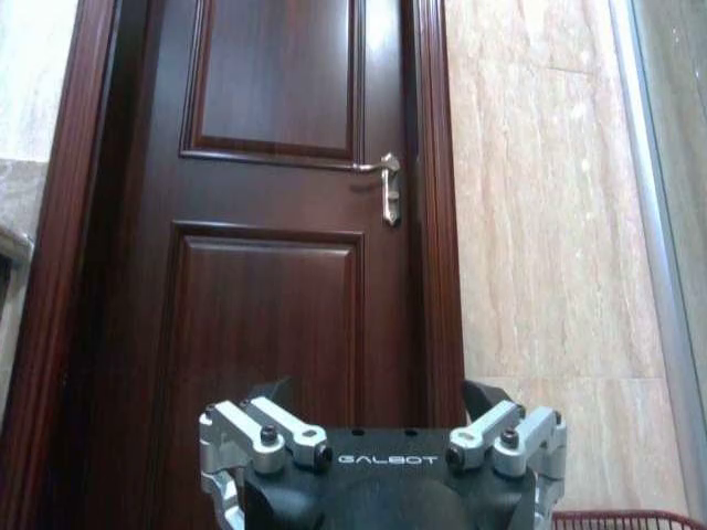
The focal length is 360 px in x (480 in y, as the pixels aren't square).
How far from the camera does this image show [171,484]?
0.72m

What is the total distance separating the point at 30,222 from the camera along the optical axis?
68.3 centimetres

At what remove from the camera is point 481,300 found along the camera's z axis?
790 mm

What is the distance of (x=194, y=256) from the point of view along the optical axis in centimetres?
81.1

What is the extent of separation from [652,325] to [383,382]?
2.101 ft

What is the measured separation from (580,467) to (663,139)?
649 millimetres

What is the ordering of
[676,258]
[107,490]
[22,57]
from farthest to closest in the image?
[676,258] > [22,57] > [107,490]

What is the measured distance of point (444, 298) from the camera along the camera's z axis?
0.76 meters

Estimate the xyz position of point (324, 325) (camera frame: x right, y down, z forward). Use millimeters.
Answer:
(-82, 96, 827)

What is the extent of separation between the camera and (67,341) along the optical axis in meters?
0.64

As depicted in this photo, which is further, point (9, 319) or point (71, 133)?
point (71, 133)

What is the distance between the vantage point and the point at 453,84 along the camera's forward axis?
891 mm

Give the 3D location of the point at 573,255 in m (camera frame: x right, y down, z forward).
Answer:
(0.504, -0.024, 0.850)

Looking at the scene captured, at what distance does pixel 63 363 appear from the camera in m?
0.64

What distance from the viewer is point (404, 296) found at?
865 millimetres

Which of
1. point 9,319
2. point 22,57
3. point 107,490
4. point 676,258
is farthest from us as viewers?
point 676,258

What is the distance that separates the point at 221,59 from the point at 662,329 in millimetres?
1178

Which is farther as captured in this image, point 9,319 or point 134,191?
point 134,191

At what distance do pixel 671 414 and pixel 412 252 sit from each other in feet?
2.08

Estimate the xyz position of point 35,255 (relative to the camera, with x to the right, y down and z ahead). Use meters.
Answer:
(-0.590, -0.018, 0.652)

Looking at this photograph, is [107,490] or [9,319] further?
[107,490]

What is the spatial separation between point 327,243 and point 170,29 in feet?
1.89

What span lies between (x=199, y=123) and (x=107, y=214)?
0.848 feet
